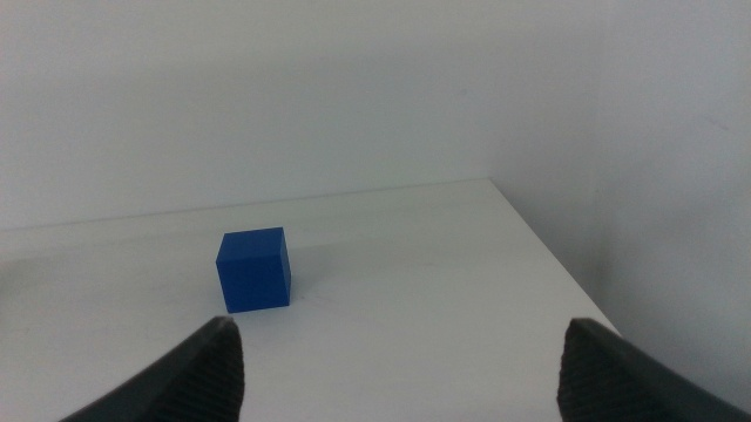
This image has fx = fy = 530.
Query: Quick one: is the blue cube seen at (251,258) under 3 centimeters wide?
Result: No.
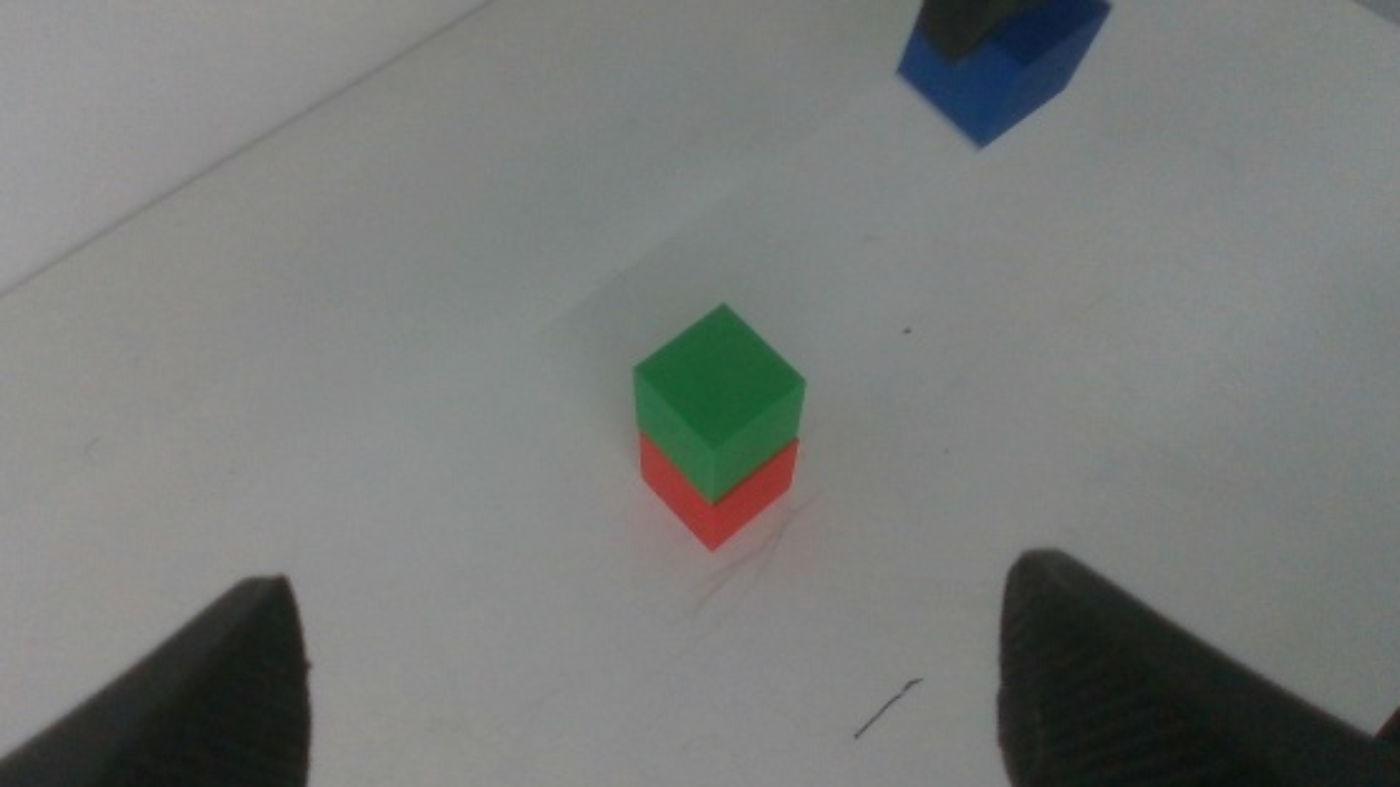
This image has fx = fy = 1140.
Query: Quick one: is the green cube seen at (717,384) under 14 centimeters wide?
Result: Yes.
